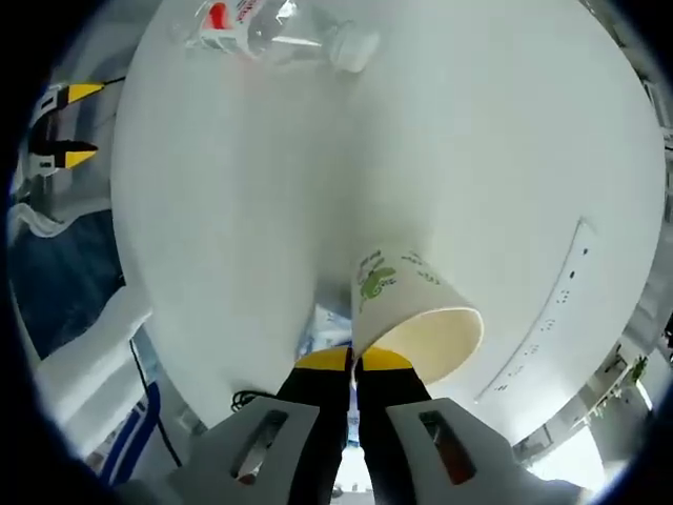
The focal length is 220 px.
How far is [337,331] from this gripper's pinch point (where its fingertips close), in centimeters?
5.6

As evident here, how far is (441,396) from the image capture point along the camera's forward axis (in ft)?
0.75

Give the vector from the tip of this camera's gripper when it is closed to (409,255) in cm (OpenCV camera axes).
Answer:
(2.7, -4.9, 1.1)

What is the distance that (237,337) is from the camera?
0.670ft

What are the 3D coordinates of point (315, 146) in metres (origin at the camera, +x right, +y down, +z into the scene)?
(-0.023, -0.066, 0.138)

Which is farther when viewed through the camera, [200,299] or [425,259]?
[200,299]

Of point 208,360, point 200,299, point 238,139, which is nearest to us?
point 238,139

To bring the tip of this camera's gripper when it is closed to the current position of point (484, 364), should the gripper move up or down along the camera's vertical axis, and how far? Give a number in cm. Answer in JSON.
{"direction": "down", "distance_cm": 8.9}

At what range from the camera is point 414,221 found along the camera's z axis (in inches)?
5.99

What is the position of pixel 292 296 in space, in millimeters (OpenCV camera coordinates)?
(-48, 42, 179)

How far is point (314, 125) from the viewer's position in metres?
0.13

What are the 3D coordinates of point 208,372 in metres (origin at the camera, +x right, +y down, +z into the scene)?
(-0.212, 0.192, 0.243)

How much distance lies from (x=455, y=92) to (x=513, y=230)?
11.9 centimetres

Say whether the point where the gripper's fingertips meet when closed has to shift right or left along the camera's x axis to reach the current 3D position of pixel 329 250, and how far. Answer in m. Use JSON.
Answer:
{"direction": "left", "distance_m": 0.026}

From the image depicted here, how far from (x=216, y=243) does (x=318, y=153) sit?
115mm

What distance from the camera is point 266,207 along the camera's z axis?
0.15m

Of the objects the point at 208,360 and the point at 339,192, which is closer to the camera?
the point at 339,192

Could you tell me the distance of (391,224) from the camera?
0.15m

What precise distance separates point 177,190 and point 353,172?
0.16 meters

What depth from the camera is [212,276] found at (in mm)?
179

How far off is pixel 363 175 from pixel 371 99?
0.177 ft

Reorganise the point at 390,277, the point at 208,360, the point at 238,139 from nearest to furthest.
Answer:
the point at 390,277
the point at 238,139
the point at 208,360

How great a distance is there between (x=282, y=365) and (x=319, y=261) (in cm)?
14.2

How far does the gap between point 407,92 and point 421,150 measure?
4.4cm

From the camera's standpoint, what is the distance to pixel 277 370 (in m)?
0.22

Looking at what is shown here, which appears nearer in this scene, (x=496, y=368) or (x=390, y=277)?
(x=390, y=277)

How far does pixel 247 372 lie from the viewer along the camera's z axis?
0.23m
